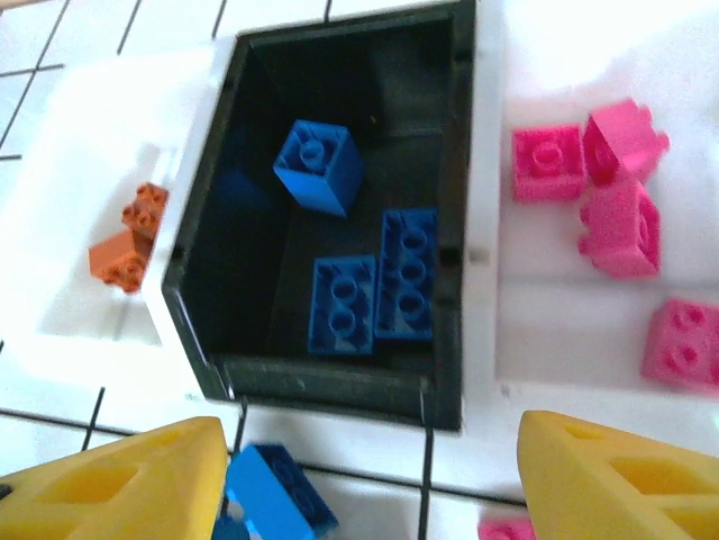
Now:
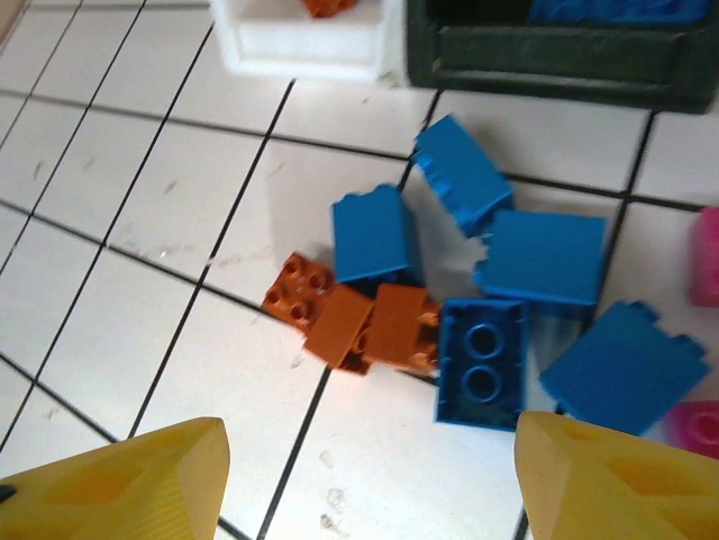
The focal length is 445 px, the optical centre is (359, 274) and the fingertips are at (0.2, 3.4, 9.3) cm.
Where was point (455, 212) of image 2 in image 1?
out of view
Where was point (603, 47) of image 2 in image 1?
[367, 387]
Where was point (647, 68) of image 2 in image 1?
[407, 404]
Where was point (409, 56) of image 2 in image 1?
[201, 385]
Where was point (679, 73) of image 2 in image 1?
[432, 409]
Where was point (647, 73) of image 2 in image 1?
[409, 407]
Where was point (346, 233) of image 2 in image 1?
out of view
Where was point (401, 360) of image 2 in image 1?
out of view
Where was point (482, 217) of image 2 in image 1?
out of view
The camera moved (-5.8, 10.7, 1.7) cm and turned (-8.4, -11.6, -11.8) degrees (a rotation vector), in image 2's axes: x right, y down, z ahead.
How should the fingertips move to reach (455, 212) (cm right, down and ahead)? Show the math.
Match in image 1: out of view, so can't triangulate
Depth ≈ 18.2 cm
Right of the camera = (x − centre x) × depth / focal length = (455 − 359) × 18.2 / 445 = 3.9 cm
Down from the camera = (y − centre y) × depth / focal length = (212 − 274) × 18.2 / 445 = -2.5 cm
Offset = (right, down, depth) − fingertips = (3.9, -2.5, 18.2) − (0.2, 3.4, 9.3) = (3.7, -5.9, 8.9) cm
Between the fingers? no
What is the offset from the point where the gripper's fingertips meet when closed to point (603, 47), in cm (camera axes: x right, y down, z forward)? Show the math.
Match in image 1: (367, 387)
Lens distortion: small
Without the rotation = (367, 387) rotated by (8.4, 11.6, 11.8) degrees = (440, 330)
Parallax in y = 330 − 47 = 283 px
Pixels from centre = 330 − 274 = 56 px
Depth = (focal length × move down − pixels from centre × move ahead) / parallax = (445 × 10.7 − 56 × 1.7) / 283 = (4761.5 − 95.2) / 283 = 4666.3 / 283 = 16.5 cm
Right of the camera ≈ 9.2 cm
Down from the camera ≈ -8.5 cm
Offset = (right, down, depth) − fingertips = (9.2, -8.5, 16.5) − (0.2, 3.4, 9.3) = (9.0, -11.9, 7.2) cm
Between the fingers? no
